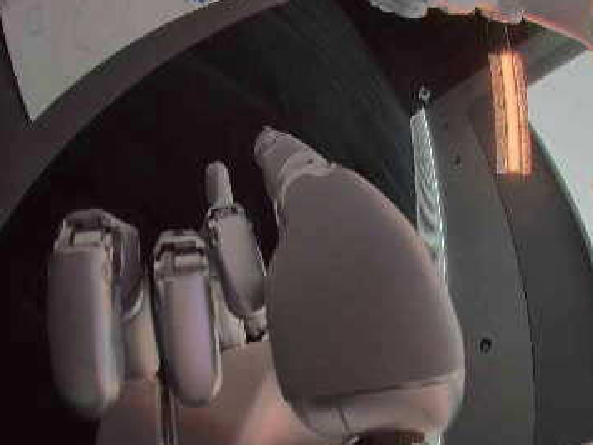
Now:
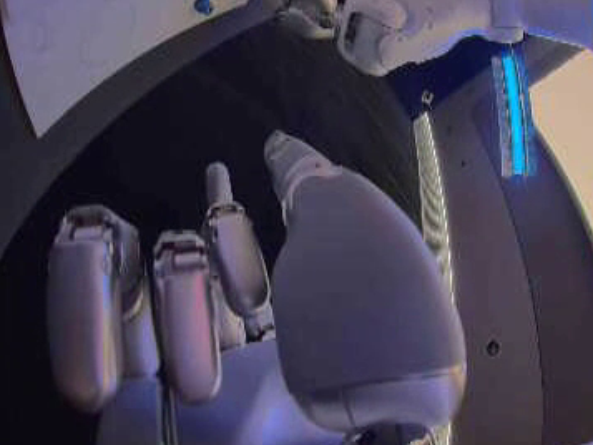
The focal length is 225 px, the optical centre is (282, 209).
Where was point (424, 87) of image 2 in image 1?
[421, 84]
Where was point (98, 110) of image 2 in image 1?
[93, 95]
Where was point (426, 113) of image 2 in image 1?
[422, 110]
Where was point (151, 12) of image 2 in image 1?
out of view
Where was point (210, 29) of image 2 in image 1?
[205, 16]
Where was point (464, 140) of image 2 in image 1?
[461, 139]
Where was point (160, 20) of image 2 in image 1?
[155, 6]
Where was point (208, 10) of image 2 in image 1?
out of view
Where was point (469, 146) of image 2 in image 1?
[465, 145]
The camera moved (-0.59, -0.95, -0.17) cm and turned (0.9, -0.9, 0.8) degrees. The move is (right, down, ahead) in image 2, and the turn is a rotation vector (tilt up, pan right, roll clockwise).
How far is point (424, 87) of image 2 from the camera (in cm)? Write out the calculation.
In image 1: (421, 84)
Lens distortion: too large to triangulate
Estimated depth: about 265.6 cm
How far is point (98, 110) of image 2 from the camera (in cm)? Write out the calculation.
In image 1: (93, 95)
Lens distortion: too large to triangulate
Estimated depth: about 22.3 cm
